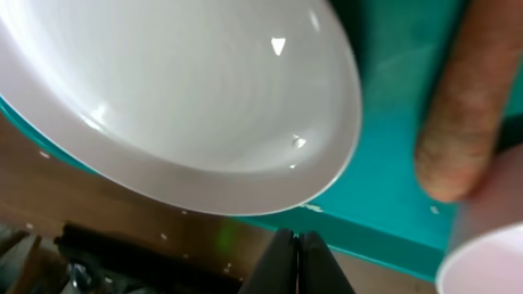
Estimate the left/right move needed to align the gripper with the white plate seen at x=141, y=22. Use inches. From here, 2.7 in left.
In the end effector frame, what up/down move lines me up with the white plate seen at x=141, y=22 (inches)? I'd say 1.5 in up.
I'd like the distance from the camera to the white plate seen at x=141, y=22. Use inches. I'd say 6.3 in.
